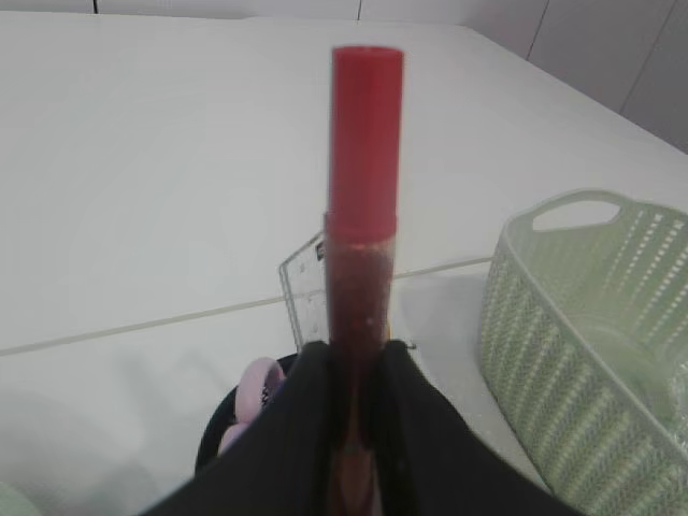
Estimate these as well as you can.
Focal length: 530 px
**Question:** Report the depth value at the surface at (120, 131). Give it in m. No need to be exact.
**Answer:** 0.47 m or so.

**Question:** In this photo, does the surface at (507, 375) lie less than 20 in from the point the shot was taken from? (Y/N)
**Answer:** Y

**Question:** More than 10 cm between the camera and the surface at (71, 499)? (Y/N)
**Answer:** Y

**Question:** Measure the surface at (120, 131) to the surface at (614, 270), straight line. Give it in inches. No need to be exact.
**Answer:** Roughly 16 in.

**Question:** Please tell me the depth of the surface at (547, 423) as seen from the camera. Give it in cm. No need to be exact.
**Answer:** 25 cm, roughly.

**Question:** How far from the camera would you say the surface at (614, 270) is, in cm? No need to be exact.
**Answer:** I'd say 34 cm.

